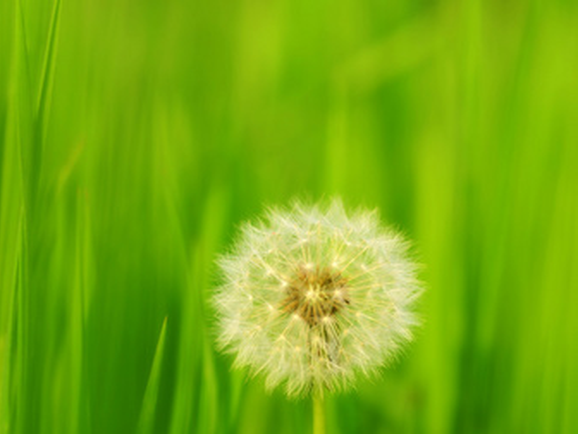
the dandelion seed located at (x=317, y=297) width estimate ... 4.3 cm
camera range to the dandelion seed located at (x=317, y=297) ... 23.1 cm
